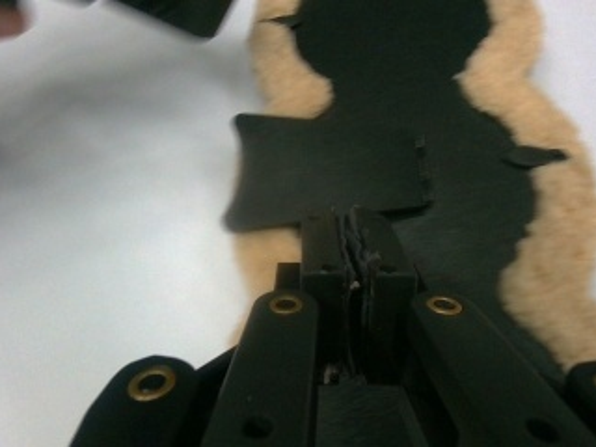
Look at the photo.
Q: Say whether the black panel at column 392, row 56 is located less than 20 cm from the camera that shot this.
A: yes
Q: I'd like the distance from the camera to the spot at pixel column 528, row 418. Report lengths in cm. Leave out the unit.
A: 4.7
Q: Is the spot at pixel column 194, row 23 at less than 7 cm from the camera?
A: no
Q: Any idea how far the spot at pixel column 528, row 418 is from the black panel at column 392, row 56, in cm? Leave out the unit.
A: 15.1
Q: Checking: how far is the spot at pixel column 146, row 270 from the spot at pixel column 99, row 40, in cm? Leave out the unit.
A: 16.0
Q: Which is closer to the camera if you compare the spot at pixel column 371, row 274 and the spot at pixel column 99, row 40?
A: spot at pixel column 371, row 274
